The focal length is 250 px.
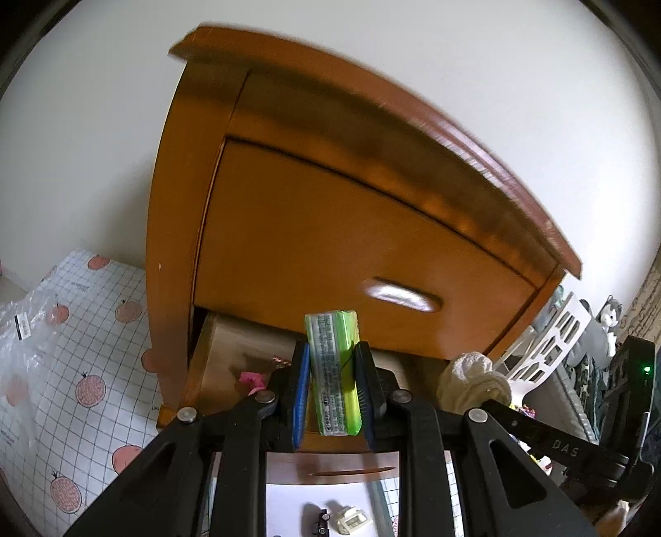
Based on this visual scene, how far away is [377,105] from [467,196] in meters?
0.10

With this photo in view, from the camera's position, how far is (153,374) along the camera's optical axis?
36.4 cm

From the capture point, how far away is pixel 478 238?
19.4cm

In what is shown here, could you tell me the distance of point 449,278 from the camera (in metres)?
0.22

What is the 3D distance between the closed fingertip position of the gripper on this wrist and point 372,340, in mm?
134

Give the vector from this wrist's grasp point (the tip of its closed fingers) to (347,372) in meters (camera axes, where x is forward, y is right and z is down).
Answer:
(-0.015, 0.009, 0.007)

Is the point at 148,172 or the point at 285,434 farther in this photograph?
the point at 148,172

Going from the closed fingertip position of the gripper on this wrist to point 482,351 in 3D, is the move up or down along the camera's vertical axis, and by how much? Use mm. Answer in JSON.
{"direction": "down", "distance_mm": 61}

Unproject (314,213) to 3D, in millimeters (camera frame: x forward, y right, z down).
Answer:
(168, -10, -48)

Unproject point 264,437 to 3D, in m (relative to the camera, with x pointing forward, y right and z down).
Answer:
(0.065, -0.020, 0.046)

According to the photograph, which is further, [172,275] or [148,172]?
[148,172]

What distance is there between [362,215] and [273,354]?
22.1cm

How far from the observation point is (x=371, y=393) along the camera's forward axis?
0.08 meters

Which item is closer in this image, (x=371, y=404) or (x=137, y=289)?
(x=371, y=404)

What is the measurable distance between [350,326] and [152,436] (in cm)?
40.3

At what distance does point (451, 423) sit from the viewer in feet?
0.23

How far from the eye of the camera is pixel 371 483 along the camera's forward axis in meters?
0.37

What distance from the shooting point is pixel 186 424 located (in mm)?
61

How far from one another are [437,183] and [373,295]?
0.353 feet

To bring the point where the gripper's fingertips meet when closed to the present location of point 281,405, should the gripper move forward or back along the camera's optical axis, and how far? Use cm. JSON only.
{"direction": "back", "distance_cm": 5.3}

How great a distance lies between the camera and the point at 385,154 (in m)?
0.14

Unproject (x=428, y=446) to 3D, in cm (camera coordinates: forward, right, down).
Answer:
(5.5, 2.7, 4.4)

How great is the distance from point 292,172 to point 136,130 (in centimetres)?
52.4

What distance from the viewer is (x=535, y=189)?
46.1 cm

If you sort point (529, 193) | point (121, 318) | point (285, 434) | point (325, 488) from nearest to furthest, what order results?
point (285, 434)
point (529, 193)
point (325, 488)
point (121, 318)

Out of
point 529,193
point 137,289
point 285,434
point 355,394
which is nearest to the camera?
point 285,434

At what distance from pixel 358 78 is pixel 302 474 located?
30.0 cm
